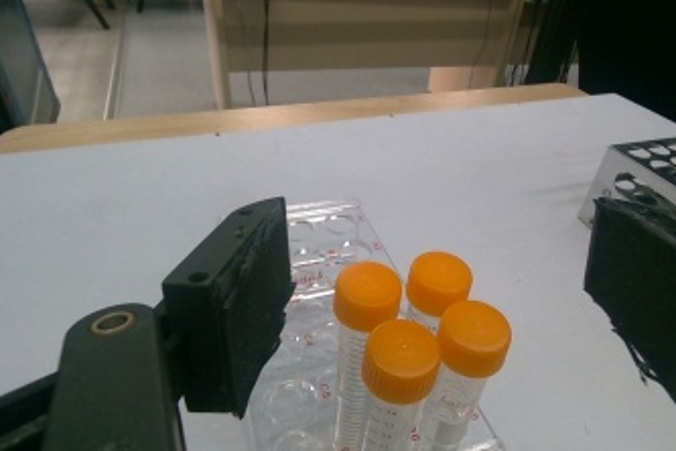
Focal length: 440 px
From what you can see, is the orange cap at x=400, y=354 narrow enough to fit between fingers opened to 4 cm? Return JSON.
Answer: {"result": true}
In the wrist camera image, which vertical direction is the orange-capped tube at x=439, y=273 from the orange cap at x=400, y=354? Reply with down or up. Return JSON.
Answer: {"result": "up"}
